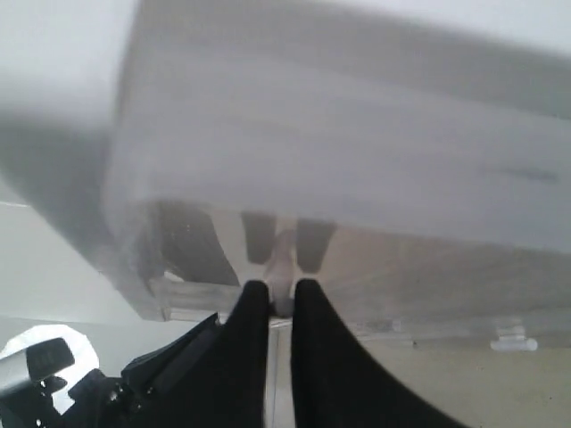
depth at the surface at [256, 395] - 0.07 m
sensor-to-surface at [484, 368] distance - 0.31 m
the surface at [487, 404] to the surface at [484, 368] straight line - 0.02 m
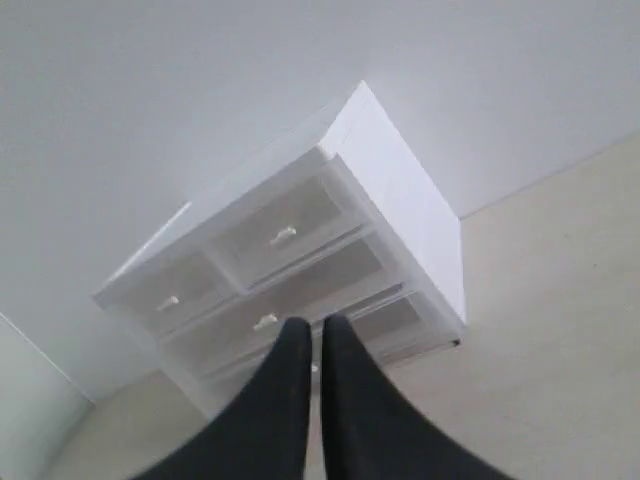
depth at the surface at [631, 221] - 0.48 m
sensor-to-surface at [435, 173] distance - 0.69 m
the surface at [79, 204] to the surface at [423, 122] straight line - 0.61 m
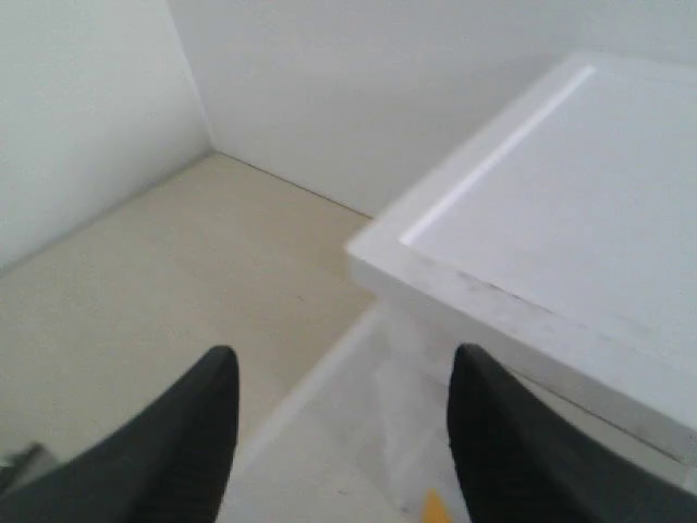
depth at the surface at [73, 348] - 0.58 m
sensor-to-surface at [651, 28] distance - 0.35 m
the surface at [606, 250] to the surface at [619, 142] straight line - 0.09 m
